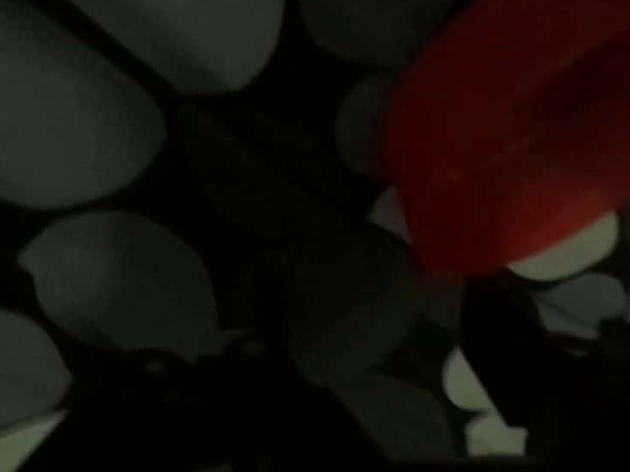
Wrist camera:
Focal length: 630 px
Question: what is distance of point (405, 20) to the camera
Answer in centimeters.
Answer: around 22.4 cm

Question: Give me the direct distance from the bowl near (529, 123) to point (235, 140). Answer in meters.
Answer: around 0.112 m

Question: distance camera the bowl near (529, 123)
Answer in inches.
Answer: around 9.8 in

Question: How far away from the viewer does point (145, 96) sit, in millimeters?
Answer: around 224 mm

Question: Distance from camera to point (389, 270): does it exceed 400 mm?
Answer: no

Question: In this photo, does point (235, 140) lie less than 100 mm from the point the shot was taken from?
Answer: no

